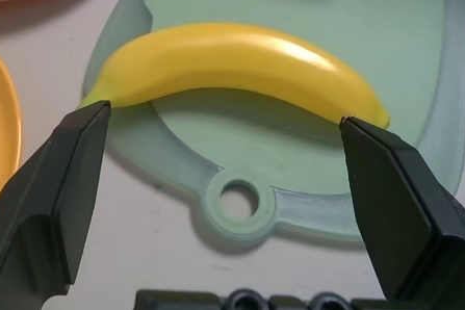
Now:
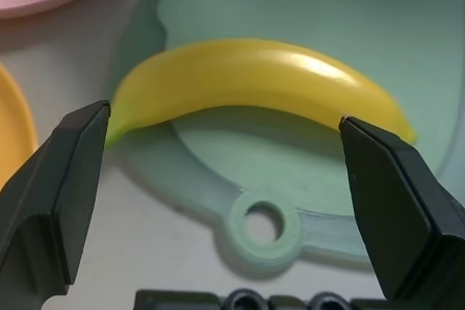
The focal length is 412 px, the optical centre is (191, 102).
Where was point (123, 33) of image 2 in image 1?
[110, 18]
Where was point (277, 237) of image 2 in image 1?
[251, 214]
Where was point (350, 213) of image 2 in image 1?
[323, 193]
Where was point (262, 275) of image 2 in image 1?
[237, 249]
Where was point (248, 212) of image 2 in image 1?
[224, 190]
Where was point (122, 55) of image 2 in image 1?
[108, 39]
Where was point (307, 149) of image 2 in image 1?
[284, 131]
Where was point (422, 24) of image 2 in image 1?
[402, 15]
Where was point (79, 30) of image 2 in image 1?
[67, 14]
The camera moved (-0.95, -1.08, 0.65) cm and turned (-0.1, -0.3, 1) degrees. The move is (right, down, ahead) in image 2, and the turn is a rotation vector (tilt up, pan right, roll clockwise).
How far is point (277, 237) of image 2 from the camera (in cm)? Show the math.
Match in image 1: (251, 214)
Lens distortion: small
With the camera's turn undone = (251, 214) rotated by (0.1, 0.3, -1) degrees = (255, 212)
Parallax in y = 212 − 237 = -25 px
Pixels from centre = 212 − 102 = 110 px
Depth = (focal length × move down − pixels from centre × move ahead) ÷ parallax = (412 × (-1.08) − 110 × 0.65) ÷ (-25) = (-444.96 − 71.5) ÷ (-25) = -516.46 ÷ (-25) = 20.7 cm
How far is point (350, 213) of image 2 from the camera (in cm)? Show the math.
Match in image 1: (323, 193)
Lens distortion: small
With the camera's turn undone = (323, 193) rotated by (0.1, 0.3, -1) degrees = (327, 190)
Parallax in x = 327 − 350 = -23 px
Pixels from centre = 327 − 191 = 136 px
Depth = (focal length × move right − pixels from centre × move ahead) ÷ parallax = (412 × (-0.95) − 136 × 0.65) ÷ (-23) = (-391.4 − 88.4) ÷ (-23) = -479.8 ÷ (-23) = 20.9 cm
